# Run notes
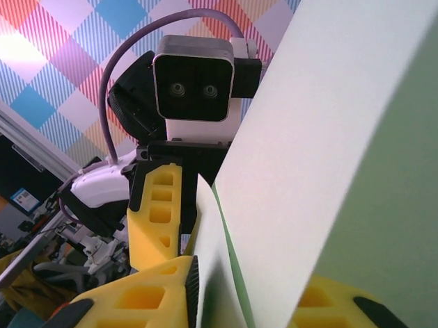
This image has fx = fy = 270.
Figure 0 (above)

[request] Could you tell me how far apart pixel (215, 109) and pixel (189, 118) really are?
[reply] Approximately 17 mm.
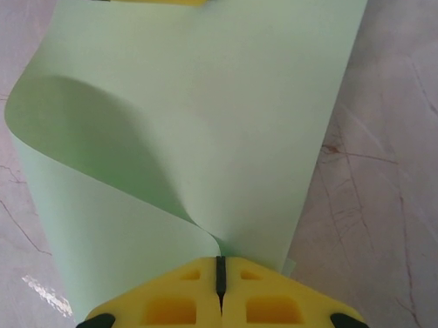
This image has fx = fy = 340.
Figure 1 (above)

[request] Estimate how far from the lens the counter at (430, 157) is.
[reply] Approximately 76 mm.
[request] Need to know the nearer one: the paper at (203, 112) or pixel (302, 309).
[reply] Pixel (302, 309).
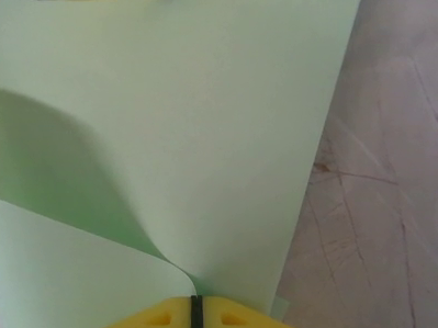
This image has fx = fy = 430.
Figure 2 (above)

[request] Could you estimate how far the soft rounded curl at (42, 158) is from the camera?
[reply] Approximately 104 mm.
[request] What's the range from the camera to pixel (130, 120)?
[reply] Approximately 97 mm.
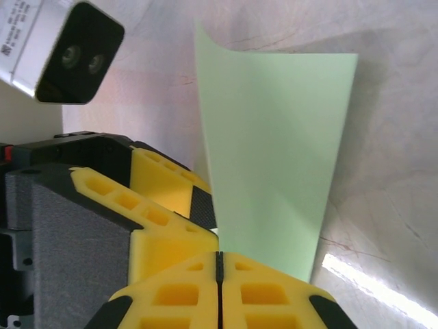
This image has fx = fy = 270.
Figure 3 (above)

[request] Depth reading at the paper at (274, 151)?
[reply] Approximately 124 mm.
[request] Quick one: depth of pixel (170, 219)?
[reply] Approximately 103 mm.
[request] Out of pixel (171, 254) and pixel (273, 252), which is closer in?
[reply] Pixel (171, 254).
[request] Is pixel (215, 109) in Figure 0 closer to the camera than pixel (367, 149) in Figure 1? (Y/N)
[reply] N.
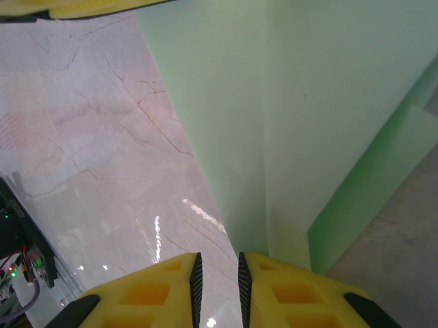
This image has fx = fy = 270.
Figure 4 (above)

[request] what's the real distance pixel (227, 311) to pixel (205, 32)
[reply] Approximately 111 mm.
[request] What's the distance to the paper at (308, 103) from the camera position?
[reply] Approximately 68 mm.
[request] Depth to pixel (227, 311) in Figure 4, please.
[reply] Approximately 118 mm.
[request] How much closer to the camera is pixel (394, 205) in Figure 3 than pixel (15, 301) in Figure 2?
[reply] 23 mm.
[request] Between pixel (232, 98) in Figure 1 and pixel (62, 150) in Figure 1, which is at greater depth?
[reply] Pixel (62, 150) in Figure 1.
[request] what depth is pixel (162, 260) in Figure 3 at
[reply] Approximately 92 mm.
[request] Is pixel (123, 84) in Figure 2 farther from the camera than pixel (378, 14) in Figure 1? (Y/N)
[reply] Y.
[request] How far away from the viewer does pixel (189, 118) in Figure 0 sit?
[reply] Approximately 170 mm.
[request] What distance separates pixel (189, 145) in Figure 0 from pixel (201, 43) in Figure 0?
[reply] Approximately 61 mm.
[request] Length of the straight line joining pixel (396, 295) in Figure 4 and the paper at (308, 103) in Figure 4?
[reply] Approximately 53 mm.
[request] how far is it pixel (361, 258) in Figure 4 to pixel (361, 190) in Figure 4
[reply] Approximately 19 mm.
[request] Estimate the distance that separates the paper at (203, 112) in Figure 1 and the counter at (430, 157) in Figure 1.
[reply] Approximately 55 mm.
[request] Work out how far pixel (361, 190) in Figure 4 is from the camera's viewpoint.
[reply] Approximately 65 mm.
